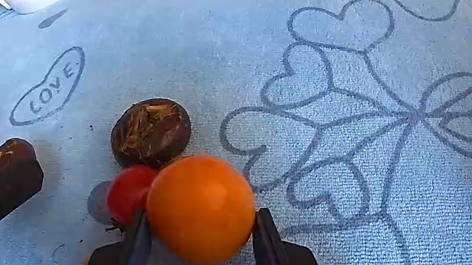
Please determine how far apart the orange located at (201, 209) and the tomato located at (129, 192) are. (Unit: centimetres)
Around 4.6cm, point to point.
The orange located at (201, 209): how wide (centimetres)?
About 3.8cm, judging by the image.
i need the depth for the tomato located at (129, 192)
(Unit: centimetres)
Estimated at 13.7cm.
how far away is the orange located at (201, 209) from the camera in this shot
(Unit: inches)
4.0in.
